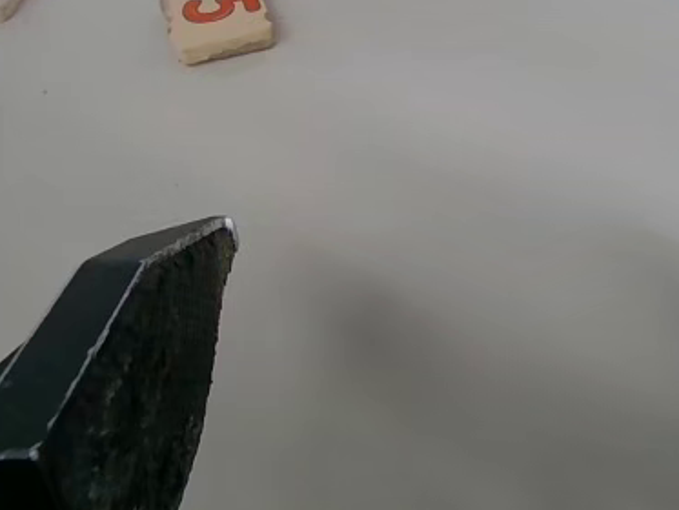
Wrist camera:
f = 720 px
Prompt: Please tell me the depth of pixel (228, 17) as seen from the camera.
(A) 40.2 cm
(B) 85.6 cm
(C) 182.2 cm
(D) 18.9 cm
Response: (D)

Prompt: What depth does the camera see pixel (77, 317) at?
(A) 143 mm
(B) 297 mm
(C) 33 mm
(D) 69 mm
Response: (D)

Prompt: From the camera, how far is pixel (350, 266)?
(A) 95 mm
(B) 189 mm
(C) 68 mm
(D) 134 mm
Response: (D)

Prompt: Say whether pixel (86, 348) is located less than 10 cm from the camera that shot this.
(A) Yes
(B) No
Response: (A)

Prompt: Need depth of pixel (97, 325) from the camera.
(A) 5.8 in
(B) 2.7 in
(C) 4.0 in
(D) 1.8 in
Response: (B)

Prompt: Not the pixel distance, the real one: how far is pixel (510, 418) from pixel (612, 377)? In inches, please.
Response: 0.7 in

